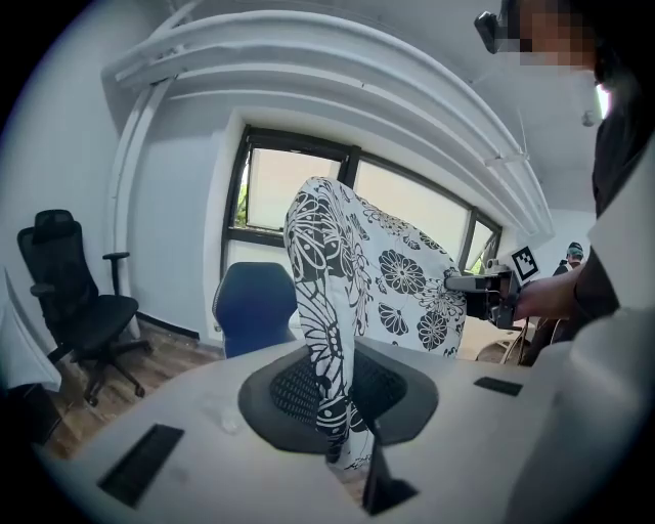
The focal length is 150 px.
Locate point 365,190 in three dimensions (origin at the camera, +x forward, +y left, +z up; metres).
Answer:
(1.139, -0.299, 0.553)

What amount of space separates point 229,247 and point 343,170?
1021 mm

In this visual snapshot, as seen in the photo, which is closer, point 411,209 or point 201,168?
point 201,168

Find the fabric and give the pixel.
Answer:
(330,329)

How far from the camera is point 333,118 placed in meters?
0.72

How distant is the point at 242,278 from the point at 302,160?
38.00 inches

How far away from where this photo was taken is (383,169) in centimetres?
110.6

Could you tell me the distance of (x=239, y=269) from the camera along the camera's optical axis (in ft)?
2.09

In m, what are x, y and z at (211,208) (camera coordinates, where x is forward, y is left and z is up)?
(0.751, 0.680, 0.307)

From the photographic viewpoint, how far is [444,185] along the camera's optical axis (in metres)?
1.15

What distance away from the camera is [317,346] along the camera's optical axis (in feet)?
0.30

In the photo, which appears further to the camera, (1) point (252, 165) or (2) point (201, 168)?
(1) point (252, 165)

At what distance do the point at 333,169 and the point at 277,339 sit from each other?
1.21 metres

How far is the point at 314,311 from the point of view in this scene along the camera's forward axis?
92mm

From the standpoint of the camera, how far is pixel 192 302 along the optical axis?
807 millimetres

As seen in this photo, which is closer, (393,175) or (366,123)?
(366,123)

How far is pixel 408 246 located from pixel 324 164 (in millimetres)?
1134

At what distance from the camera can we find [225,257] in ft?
3.35
